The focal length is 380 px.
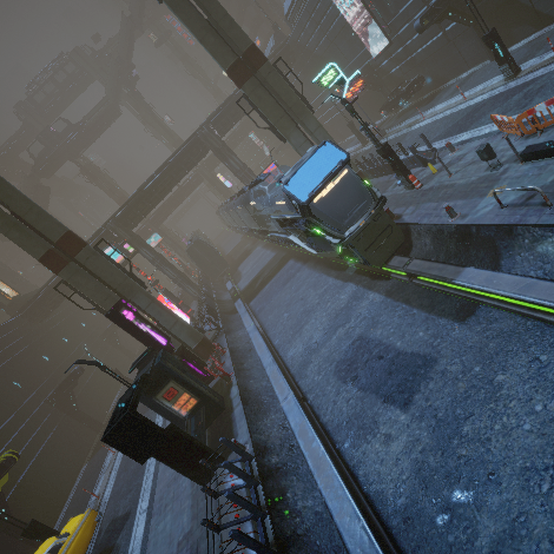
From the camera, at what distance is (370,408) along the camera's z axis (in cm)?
1071

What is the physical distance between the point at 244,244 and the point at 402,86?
3227cm

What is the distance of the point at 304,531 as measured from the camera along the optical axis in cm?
876

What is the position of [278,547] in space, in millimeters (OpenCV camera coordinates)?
(69, 6110, 8233)

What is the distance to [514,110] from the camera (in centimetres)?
1521

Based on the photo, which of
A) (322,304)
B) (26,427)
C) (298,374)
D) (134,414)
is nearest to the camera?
(134,414)

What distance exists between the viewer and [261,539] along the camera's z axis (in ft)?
28.0

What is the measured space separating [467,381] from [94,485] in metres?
22.8

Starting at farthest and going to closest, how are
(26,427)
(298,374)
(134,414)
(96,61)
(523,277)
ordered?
(96,61) → (26,427) → (298,374) → (134,414) → (523,277)

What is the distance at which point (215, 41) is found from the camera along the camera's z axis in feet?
68.9

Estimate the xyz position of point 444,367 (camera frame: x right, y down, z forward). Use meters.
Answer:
(4.54, 2.44, 9.60)

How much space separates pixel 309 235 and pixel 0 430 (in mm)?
24748

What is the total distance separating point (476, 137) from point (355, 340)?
1063cm

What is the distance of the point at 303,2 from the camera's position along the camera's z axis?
3542 centimetres

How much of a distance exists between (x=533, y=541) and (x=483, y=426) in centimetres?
235

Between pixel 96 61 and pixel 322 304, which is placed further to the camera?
pixel 96 61

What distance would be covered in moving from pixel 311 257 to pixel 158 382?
46.7ft

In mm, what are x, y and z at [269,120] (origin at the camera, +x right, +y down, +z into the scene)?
(-296, -8948, 22442)

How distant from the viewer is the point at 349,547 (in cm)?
718

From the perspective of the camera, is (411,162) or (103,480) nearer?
(411,162)

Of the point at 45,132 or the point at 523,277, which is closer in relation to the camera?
the point at 523,277

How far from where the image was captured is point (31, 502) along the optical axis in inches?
925

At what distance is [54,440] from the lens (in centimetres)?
2887
